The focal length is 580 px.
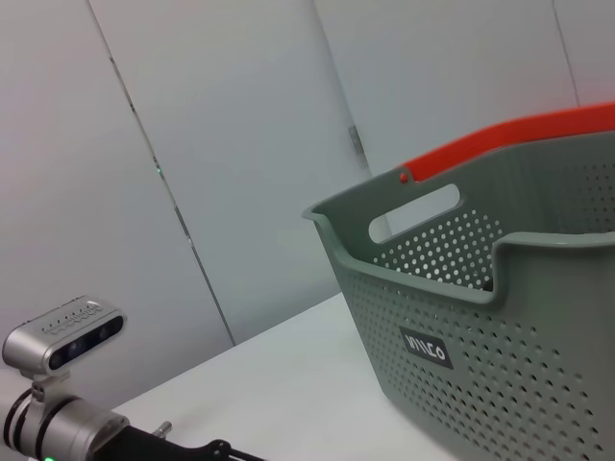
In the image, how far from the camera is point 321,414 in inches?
22.99

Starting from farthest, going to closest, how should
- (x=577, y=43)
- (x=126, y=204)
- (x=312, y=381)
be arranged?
(x=126, y=204), (x=312, y=381), (x=577, y=43)

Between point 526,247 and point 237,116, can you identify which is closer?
point 526,247

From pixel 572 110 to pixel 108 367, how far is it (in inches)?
27.35

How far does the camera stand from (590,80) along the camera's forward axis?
21.04 inches

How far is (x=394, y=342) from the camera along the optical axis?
18.01 inches

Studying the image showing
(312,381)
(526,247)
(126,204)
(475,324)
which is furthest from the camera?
(126,204)

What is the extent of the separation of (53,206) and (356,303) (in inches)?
19.71

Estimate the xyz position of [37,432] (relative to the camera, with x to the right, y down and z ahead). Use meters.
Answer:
(-0.190, 0.138, 0.406)

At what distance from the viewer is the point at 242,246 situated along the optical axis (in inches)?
34.77

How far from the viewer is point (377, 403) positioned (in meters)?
0.564

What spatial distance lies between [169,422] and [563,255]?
22.26 inches

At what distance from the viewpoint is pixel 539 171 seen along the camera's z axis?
22.93 inches

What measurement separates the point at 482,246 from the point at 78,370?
0.593 m

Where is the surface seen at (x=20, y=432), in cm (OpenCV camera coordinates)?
(-20.6, 14.0, 41.4)

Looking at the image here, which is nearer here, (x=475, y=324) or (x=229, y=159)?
(x=475, y=324)

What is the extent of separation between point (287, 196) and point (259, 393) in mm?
324

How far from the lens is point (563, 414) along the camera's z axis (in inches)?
11.81

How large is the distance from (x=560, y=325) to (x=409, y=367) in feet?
0.628

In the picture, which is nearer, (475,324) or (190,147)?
(475,324)

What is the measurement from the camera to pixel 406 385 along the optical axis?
1.559 feet

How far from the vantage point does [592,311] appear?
0.831 feet

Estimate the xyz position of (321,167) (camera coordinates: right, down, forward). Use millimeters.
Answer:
(12, -103, 900)
